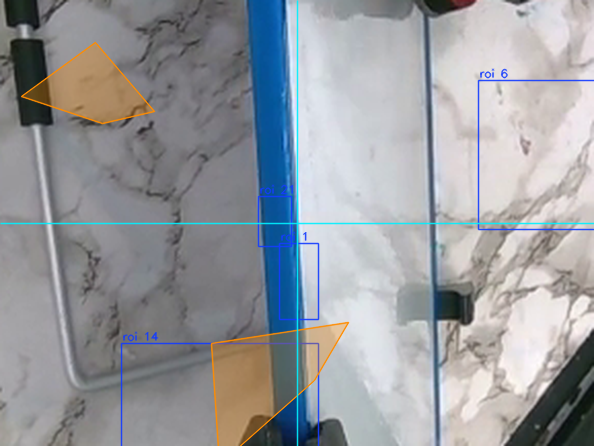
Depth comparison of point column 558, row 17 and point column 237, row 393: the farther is point column 558, row 17.
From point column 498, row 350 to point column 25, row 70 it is 24 cm.
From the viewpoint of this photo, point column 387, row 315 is 23 cm away.
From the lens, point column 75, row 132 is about 28 cm away.
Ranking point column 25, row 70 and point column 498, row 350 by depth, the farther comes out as point column 498, row 350.
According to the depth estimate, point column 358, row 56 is 20 cm from the camera.
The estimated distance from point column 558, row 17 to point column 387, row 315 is 23 cm.
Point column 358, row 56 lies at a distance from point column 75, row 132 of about 12 cm.
